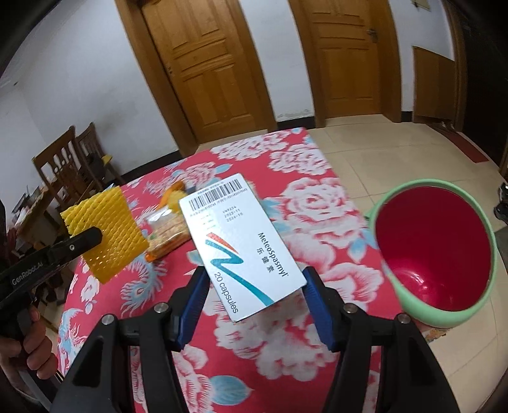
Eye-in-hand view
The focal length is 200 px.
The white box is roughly 4.7 cm across.
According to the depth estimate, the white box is 10.8 cm from the camera.
